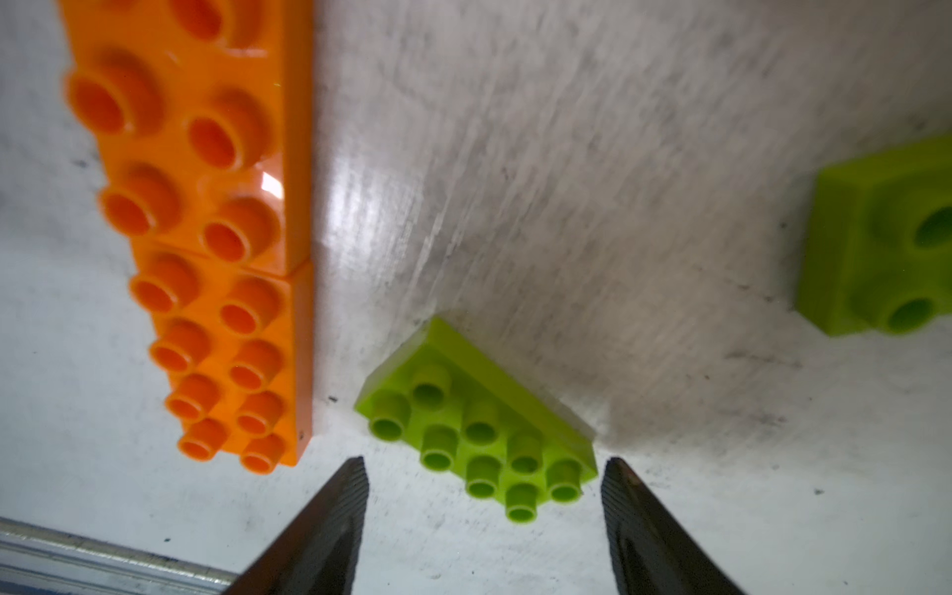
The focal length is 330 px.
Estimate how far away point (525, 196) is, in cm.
7.1
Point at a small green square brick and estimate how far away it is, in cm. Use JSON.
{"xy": [438, 399], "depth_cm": 8.1}
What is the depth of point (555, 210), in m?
0.07
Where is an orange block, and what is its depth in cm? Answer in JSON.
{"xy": [190, 77], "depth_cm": 5.1}
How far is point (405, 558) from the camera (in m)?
0.15
